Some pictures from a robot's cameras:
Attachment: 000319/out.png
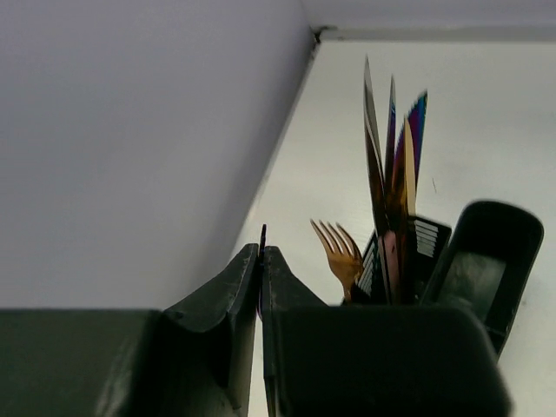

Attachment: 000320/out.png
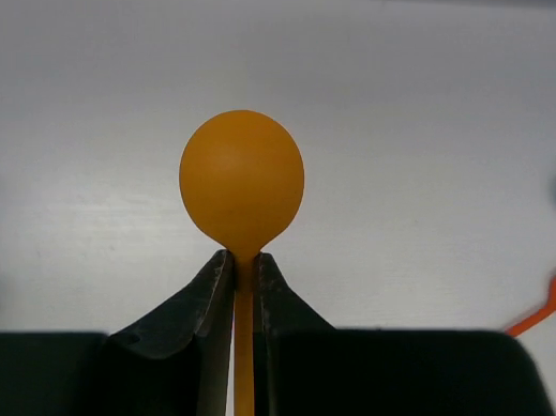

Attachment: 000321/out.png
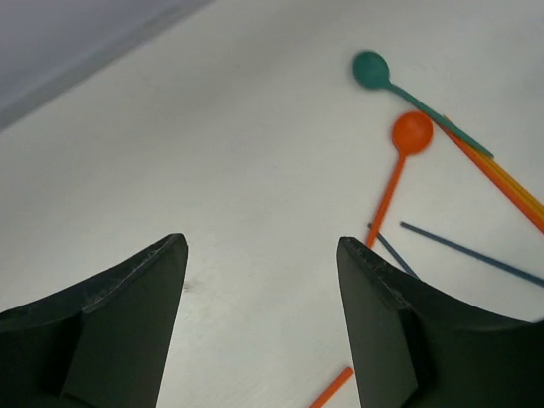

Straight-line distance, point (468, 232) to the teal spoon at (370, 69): 19.3cm.
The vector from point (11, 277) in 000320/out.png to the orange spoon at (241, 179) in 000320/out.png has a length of 24.5cm.
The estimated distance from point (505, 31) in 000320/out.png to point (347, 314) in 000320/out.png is 27.6cm.
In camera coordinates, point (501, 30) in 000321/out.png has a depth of 43.6cm.
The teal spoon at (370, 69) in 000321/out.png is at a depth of 40.7cm.
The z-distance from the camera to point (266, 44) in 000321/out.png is 43.3cm.
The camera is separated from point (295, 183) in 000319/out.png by 42.1cm.
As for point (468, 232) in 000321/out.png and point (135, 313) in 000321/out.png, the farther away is point (468, 232) in 000321/out.png.
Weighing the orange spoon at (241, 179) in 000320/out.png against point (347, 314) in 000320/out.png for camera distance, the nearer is the orange spoon at (241, 179) in 000320/out.png.
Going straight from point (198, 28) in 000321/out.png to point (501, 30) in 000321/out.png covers 34.8cm.
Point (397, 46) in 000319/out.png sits 43.7cm from the camera.
